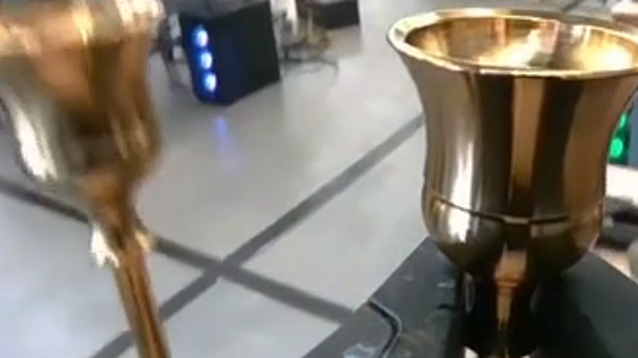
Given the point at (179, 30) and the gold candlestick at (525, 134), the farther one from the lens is the point at (179, 30).
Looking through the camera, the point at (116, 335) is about 2025mm away.
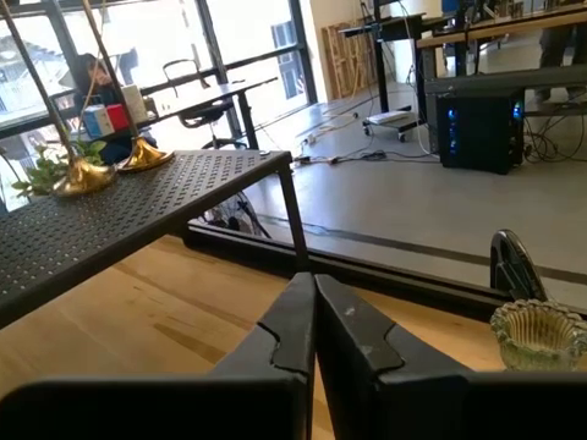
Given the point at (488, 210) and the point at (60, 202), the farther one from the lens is the point at (488, 210).
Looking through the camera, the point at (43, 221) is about 334mm away.
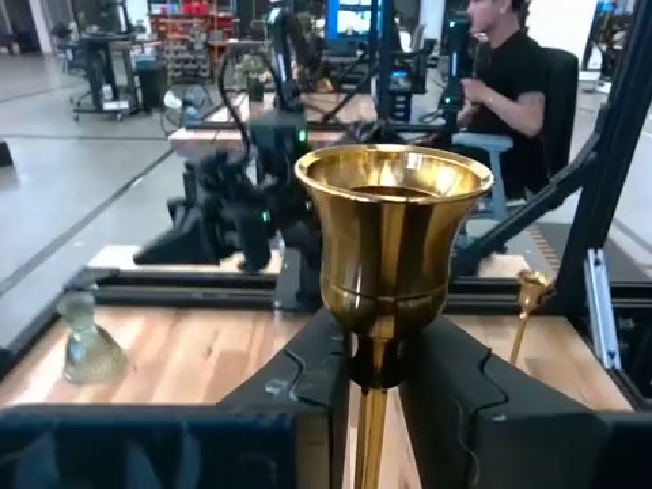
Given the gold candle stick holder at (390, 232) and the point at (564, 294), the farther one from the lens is the point at (564, 294).
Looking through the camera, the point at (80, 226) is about 2918mm away.
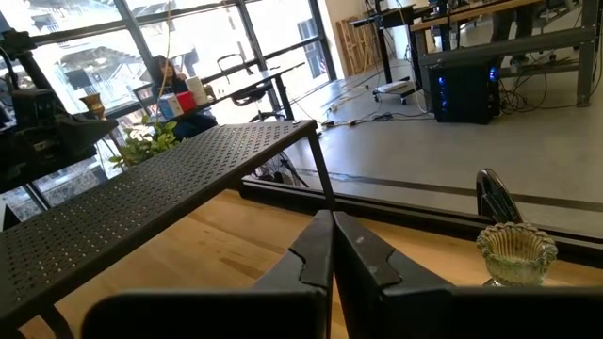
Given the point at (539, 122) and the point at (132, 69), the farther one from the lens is the point at (132, 69).
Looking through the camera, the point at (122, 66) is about 3045mm away.
